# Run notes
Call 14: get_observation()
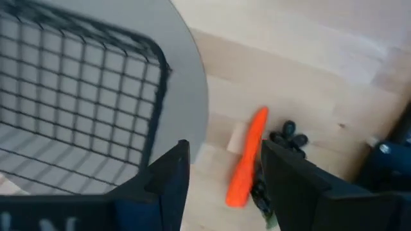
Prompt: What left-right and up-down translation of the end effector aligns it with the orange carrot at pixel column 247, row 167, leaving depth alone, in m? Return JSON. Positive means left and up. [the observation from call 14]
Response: {"left_m": -0.044, "up_m": -0.105}

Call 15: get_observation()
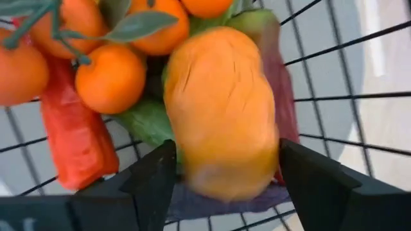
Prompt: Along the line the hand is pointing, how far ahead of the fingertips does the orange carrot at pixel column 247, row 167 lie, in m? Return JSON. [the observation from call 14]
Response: {"answer_m": 0.135}

